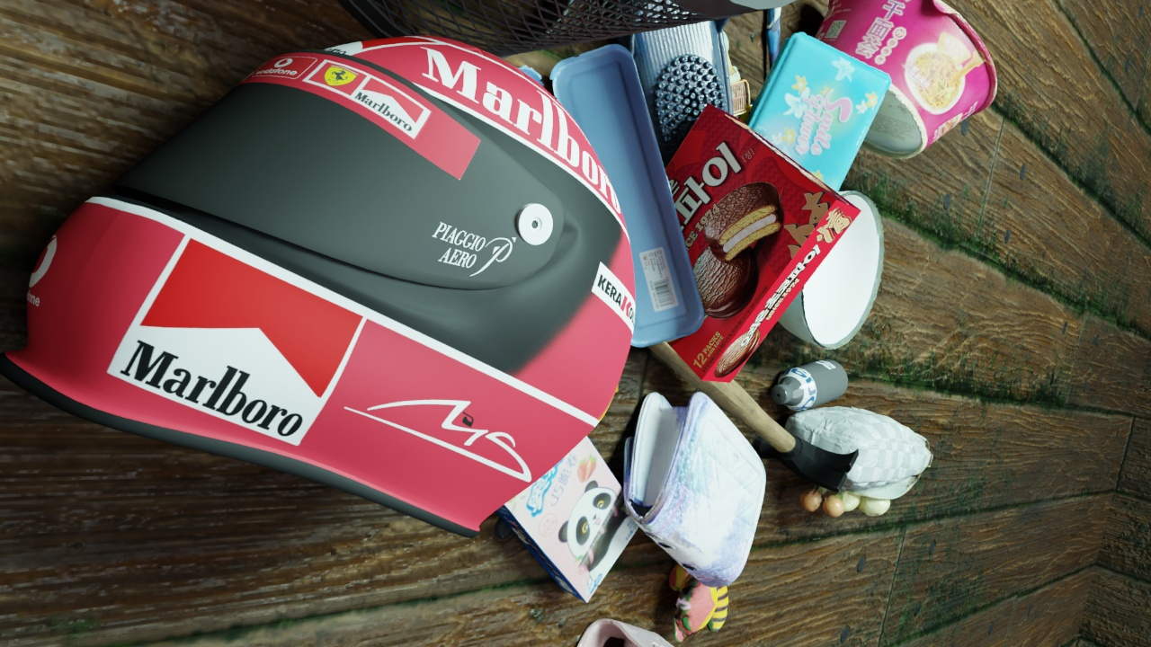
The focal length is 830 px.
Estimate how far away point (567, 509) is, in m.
0.640
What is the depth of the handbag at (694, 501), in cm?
73.0
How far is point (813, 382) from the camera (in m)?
0.853
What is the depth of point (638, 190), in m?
0.540
